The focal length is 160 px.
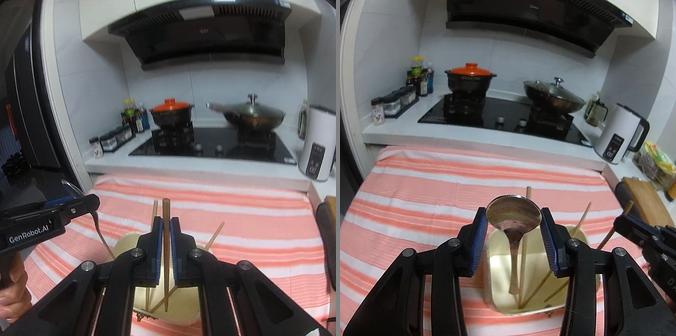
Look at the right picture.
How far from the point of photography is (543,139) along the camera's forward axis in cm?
62.3

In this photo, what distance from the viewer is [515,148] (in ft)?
1.751

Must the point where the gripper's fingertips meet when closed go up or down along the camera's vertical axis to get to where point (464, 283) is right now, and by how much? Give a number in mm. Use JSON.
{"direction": "down", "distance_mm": 182}

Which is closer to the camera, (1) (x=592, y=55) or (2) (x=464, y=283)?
(2) (x=464, y=283)

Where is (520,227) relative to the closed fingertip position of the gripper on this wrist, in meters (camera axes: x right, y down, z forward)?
(0.005, 0.004, -0.024)

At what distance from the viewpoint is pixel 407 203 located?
1.113 feet

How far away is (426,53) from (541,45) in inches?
29.48

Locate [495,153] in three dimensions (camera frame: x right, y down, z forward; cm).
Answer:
(-4.1, -5.0, 53.6)

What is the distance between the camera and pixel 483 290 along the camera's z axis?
0.233 meters

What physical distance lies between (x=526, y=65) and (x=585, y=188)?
2.706 feet

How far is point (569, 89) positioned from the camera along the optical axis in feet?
3.160

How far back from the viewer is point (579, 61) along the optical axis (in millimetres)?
821

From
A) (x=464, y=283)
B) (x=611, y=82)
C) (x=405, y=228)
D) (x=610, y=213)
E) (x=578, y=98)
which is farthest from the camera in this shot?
(x=611, y=82)

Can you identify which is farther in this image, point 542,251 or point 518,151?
point 518,151

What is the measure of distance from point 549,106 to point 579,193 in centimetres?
40.2

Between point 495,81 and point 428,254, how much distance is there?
1.064m

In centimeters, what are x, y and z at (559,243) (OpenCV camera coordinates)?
(2.8, 4.1, 7.8)

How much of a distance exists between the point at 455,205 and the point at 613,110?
680mm

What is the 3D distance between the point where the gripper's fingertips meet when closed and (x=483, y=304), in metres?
0.234

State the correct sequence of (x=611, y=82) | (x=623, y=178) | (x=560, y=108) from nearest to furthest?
1. (x=623, y=178)
2. (x=560, y=108)
3. (x=611, y=82)

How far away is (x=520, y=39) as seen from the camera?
74.9 cm

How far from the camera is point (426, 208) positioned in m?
0.343

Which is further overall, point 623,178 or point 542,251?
point 623,178

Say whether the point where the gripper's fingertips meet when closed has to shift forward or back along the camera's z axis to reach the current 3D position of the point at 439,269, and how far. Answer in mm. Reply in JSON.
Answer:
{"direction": "back", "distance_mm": 73}

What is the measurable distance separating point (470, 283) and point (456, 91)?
72.3cm

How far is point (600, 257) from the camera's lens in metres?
0.064

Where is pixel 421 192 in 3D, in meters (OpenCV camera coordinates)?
(-0.228, 0.064, 0.374)
